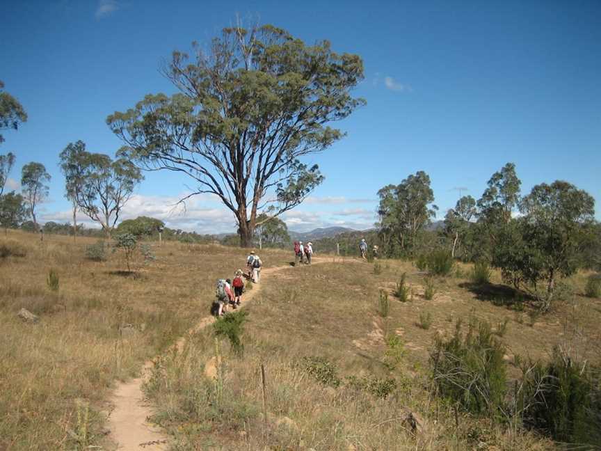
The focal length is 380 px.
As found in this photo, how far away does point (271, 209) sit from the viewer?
103 feet

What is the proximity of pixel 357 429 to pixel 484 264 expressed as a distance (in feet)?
63.2

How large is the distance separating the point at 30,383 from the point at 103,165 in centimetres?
4885

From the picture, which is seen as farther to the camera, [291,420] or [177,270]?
[177,270]

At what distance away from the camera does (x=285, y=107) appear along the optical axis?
29.2m

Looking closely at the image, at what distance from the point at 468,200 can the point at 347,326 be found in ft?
137

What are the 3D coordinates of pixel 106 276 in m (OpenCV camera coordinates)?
(-8.58, 2.26, 16.81)

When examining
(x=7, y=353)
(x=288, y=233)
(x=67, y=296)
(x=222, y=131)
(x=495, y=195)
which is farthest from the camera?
(x=288, y=233)

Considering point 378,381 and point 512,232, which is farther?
point 512,232

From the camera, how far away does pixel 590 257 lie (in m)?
17.2

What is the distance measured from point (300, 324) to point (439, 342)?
766 cm

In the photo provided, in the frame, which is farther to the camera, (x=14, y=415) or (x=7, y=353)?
(x=7, y=353)

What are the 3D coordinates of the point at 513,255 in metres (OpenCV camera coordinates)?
(9.65, 1.37, 17.30)

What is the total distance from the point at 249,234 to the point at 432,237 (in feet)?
89.1

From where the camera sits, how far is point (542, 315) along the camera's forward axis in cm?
1636

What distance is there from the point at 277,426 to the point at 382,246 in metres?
43.4

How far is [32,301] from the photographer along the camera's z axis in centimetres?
1073

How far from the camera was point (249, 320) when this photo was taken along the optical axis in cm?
1280

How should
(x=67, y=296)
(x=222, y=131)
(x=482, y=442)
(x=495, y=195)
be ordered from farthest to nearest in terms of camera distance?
(x=495, y=195), (x=222, y=131), (x=67, y=296), (x=482, y=442)

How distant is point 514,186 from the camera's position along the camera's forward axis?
38.4 meters

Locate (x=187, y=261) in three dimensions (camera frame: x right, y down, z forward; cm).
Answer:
(-689, 218, 2322)

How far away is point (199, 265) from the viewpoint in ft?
71.7

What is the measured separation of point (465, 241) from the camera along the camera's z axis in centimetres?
4578
